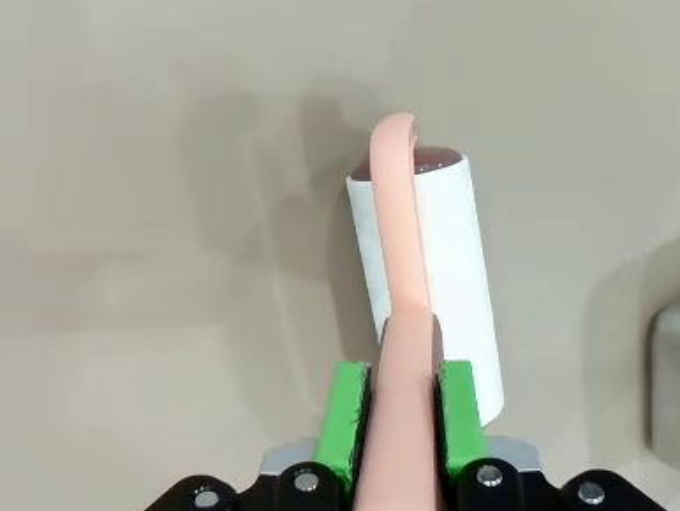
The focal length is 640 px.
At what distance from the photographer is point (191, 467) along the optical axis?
22.7cm

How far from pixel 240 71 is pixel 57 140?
6.8 cm

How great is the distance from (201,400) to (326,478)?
12.5 centimetres

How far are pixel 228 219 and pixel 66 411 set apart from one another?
3.49 inches

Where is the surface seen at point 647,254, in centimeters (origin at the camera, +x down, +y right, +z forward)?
(0.1, 17.9, 34.4)

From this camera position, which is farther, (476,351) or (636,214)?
(636,214)

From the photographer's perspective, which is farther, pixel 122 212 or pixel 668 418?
pixel 668 418

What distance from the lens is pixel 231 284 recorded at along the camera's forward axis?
0.745 ft

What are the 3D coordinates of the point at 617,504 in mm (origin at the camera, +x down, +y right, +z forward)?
(43, 46, 95)

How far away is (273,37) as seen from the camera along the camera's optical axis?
222mm

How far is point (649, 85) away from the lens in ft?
1.083

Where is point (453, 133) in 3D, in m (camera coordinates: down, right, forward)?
(-0.052, 0.048, 0.265)

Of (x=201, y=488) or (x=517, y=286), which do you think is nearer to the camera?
(x=201, y=488)

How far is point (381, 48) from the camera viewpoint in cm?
24.3

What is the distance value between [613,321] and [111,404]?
265 mm

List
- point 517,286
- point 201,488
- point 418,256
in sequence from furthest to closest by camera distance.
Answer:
point 517,286
point 418,256
point 201,488

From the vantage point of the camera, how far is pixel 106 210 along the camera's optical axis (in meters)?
0.202

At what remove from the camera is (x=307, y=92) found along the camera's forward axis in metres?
0.231

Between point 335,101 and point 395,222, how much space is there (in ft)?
0.257

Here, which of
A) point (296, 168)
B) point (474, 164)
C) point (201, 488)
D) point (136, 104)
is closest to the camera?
point (201, 488)

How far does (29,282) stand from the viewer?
0.632 feet

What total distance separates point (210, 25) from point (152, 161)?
0.168 feet

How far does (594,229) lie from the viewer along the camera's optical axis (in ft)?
1.042
